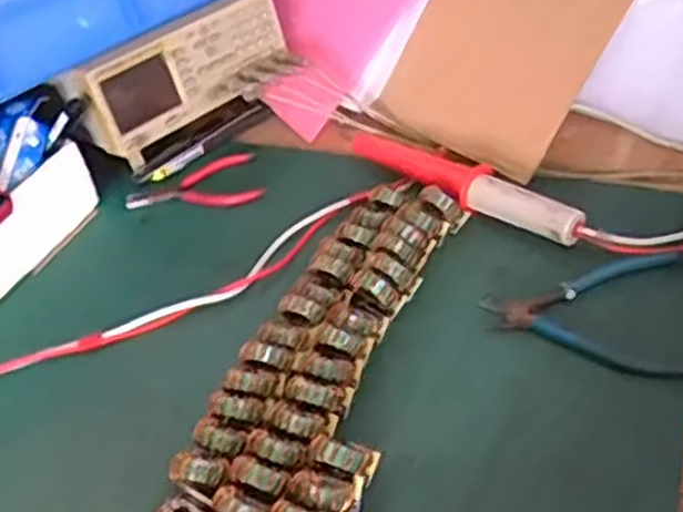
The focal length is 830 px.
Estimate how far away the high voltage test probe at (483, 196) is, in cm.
73.1
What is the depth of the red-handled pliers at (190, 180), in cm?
79.0
